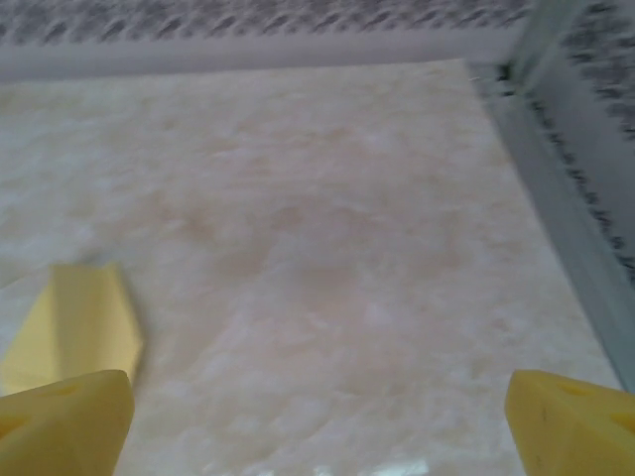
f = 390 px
Is the spot at pixel column 557, row 197 further away from the camera than the spot at pixel column 137, row 329?
yep
Distance from camera: which is greater, the spot at pixel column 99, row 108 or the spot at pixel column 72, row 365?
the spot at pixel column 99, row 108
Say the depth of the spot at pixel column 239, row 330. Give it in millimeters.
315 mm
Depth estimate for the spot at pixel column 281, row 263, please. Give it in millimeters.
347 mm
Find the depth of the spot at pixel column 512, row 275. Give it in millimeters.
359 mm
how far apart the spot at pixel column 239, row 330 and the spot at pixel column 557, row 197
Give it in millimeters.
357 mm
